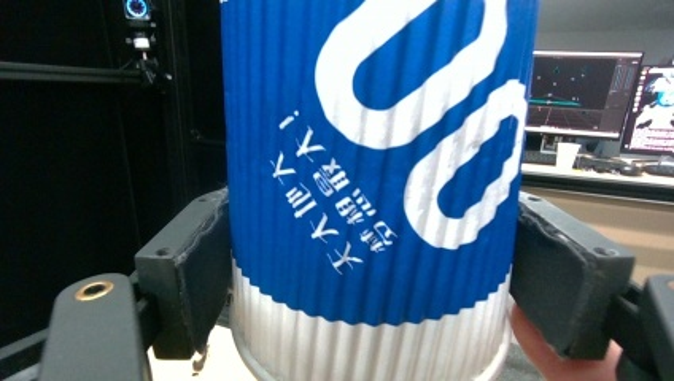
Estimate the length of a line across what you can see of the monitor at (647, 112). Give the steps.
True span ≈ 35.8 cm
Edge pixels: (647, 65), (647, 154)
Apparent span = 154 − 65 = 89 px
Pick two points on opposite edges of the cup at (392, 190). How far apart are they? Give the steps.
True span ≈ 5.7 cm
Edge pixels: (229, 190), (517, 190)
Apparent span = 517 − 229 = 288 px
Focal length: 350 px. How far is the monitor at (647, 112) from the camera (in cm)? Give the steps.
Distance from the camera = focal length × true span / apparent span = 350 × 35.8 / 89 = 140.8 cm
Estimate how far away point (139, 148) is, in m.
1.199
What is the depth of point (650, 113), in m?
1.398
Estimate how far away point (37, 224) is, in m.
0.945
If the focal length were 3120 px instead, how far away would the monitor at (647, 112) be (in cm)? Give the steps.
Distance from the camera = focal length × true span / apparent span = 3120 × 35.8 / 89 = 1255.0 cm
